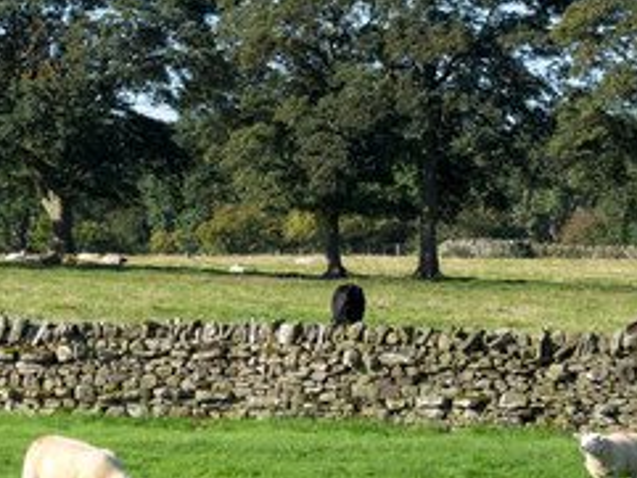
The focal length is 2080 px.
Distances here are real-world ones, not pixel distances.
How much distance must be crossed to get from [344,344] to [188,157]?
149 ft

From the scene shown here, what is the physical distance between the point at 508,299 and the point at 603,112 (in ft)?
32.4

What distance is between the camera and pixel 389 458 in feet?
71.7

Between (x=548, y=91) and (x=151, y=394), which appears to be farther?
(x=548, y=91)

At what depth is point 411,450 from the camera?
22620 mm

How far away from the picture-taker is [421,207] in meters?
69.4

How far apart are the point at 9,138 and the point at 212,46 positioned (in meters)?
7.80

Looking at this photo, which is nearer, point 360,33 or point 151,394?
point 151,394

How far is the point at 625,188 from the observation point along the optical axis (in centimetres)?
6227

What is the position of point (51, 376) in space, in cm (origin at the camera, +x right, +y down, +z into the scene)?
(-343, 177, 2677)

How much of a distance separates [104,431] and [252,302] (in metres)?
24.7

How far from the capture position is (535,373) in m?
25.9

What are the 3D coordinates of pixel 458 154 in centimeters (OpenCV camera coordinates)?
(458, -277, 6832)

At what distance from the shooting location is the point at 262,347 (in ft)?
87.1

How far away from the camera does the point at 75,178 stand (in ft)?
223

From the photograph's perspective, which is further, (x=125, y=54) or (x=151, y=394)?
(x=125, y=54)

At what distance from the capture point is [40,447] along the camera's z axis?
1759 centimetres

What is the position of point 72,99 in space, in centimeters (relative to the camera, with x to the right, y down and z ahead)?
(-786, -447, 6616)

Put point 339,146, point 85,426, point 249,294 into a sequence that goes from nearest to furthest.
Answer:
point 85,426 < point 249,294 < point 339,146

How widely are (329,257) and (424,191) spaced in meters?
4.01

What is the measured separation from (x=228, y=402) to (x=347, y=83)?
40.7 m

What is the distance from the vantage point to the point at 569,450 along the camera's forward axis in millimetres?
22643

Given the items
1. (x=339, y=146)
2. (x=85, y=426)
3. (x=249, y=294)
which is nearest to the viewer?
(x=85, y=426)
